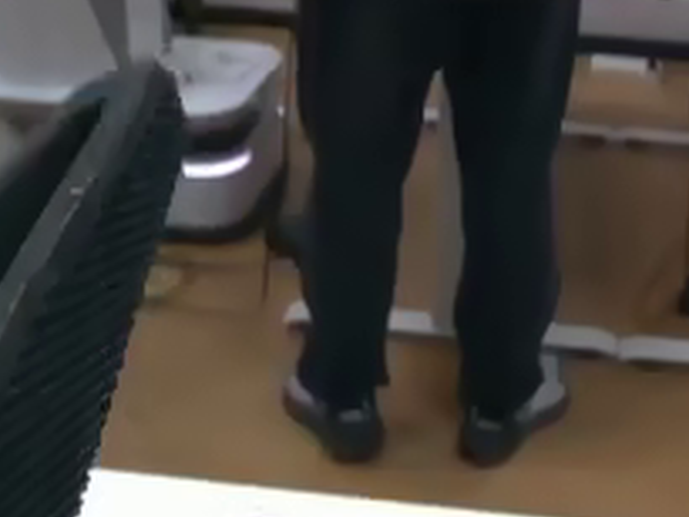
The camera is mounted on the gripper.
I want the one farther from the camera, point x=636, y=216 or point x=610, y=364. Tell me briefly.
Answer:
As for point x=636, y=216 and point x=610, y=364, the farther away is point x=636, y=216.
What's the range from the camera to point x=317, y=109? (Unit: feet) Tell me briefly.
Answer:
In camera coordinates, point x=317, y=109 has a depth of 4.8 ft.
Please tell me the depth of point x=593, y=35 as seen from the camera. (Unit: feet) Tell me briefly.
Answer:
Relative to the camera, point x=593, y=35 sits at a depth of 11.2 ft.
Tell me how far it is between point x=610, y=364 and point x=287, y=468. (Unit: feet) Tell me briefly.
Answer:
Going straight from point x=610, y=364 to point x=287, y=468 covers 2.0 ft.
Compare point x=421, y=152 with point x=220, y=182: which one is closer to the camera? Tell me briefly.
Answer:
Comparing point x=421, y=152 with point x=220, y=182, the nearer to the camera is point x=220, y=182.
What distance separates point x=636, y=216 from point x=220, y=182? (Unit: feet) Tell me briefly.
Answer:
The distance from point x=636, y=216 to point x=220, y=182 is 3.0 ft.
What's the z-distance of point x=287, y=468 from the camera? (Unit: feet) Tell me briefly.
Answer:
The range from the camera to point x=287, y=468 is 5.6 ft.
